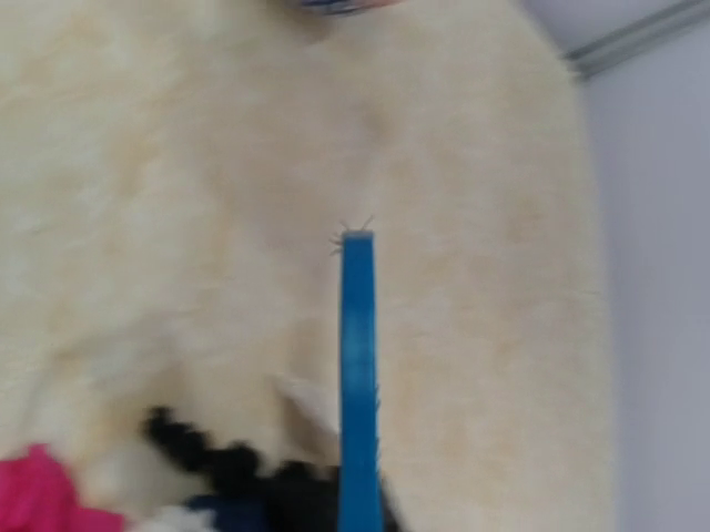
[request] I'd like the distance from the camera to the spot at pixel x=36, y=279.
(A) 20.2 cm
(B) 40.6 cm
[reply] A
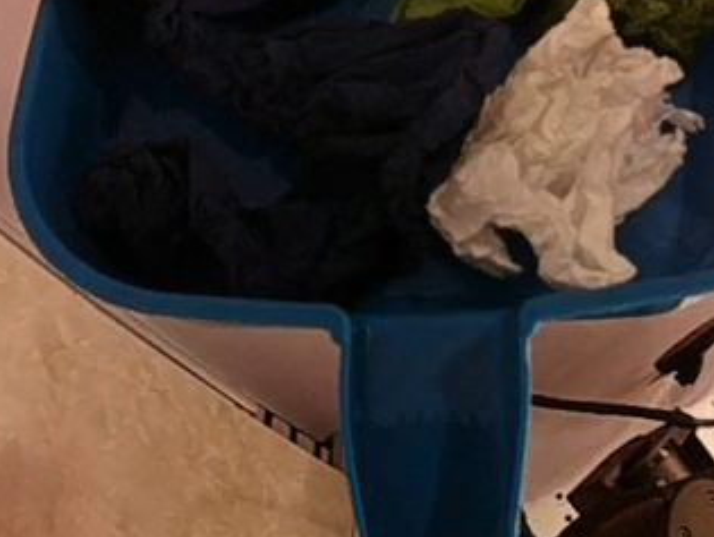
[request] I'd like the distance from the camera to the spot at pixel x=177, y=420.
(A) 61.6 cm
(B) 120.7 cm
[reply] A
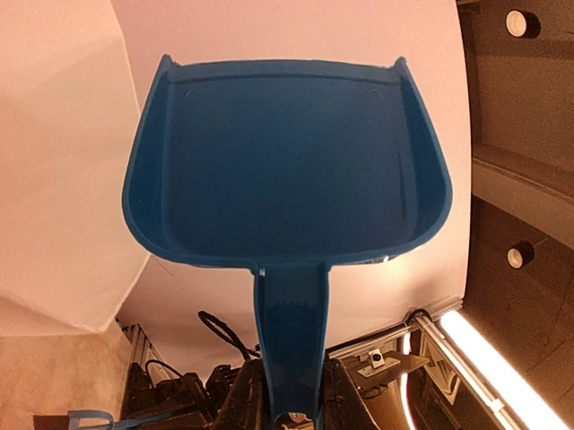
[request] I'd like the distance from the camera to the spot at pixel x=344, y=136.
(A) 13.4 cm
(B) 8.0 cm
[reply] A
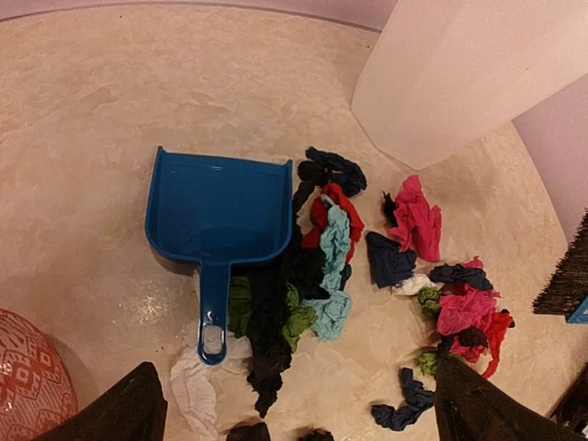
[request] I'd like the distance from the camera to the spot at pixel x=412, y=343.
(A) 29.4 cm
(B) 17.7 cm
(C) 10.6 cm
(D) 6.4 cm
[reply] A
